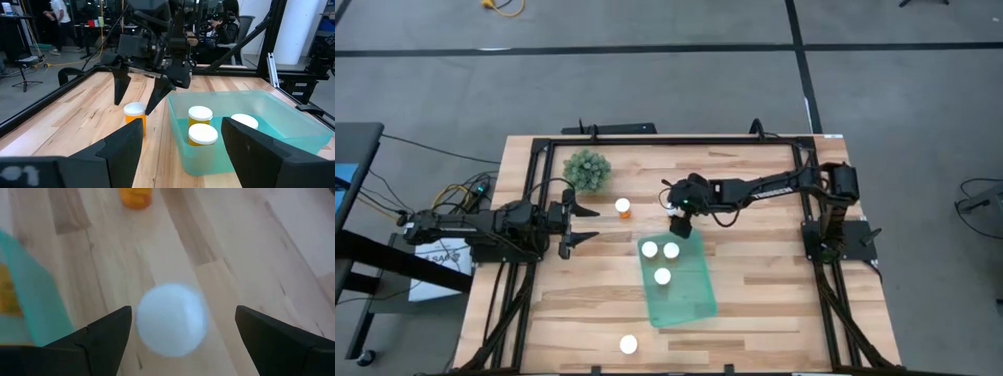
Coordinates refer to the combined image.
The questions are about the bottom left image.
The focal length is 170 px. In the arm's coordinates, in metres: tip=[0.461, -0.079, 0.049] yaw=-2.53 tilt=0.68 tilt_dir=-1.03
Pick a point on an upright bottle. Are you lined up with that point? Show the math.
Upright bottle: at (172, 319)
Going straight down, the gripper lands at: (184, 311)
Offset right in the image: about -0.008 m
Offset up in the image: about -0.006 m
Image right, in the arm's axes = (cos(yaw), sin(yaw)) = (cos(-2.53), sin(-2.53)) = (-0.819, -0.574)
Image up, in the arm's axes = (-sin(yaw), cos(yaw)) = (0.574, -0.819)
Move = offset right * image right + offset up * image up = -0.008 * (-0.819, -0.574) + (-0.006) * (0.574, -0.819) = (0.003, 0.010) m
Goal = tip + move = (0.461, -0.079) + (0.003, 0.010) = (0.464, -0.069) m
Length of the move = sqrt(0.003^2 + 0.010^2) = 0.010 m
Lined up (within 0.02 m)? 0.010 < 0.02, so yes
